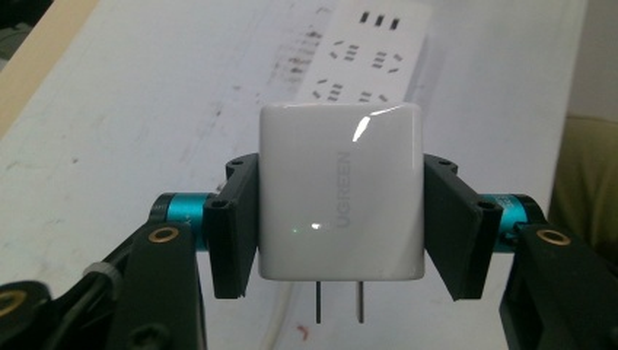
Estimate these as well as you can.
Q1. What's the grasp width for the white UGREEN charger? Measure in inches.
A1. 1.9 in

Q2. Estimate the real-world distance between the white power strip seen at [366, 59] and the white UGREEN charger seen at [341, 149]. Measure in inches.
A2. 8.1 in

